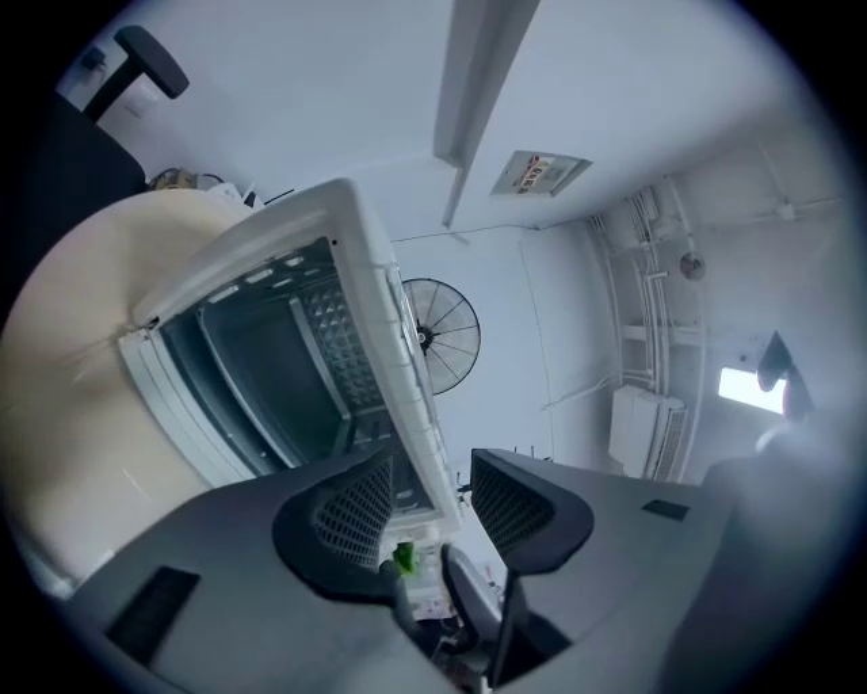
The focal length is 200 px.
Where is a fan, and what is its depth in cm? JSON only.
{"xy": [447, 321], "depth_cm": 134.1}
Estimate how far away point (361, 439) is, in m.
0.388
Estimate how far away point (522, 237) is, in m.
1.709
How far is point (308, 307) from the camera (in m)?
0.350
